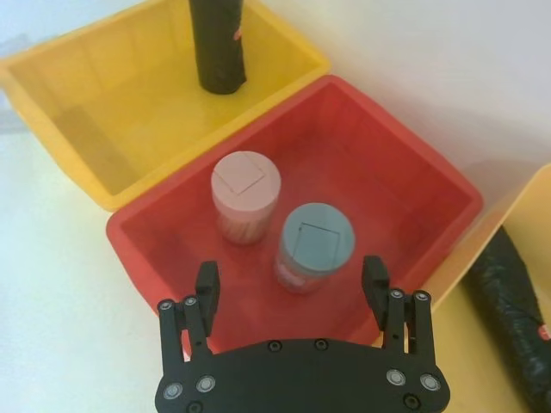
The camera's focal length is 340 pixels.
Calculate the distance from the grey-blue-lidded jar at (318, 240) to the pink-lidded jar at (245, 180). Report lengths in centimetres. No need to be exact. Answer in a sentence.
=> My estimate is 7 cm.
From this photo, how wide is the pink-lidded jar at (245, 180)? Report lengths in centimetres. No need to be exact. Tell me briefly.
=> Close to 5 cm.
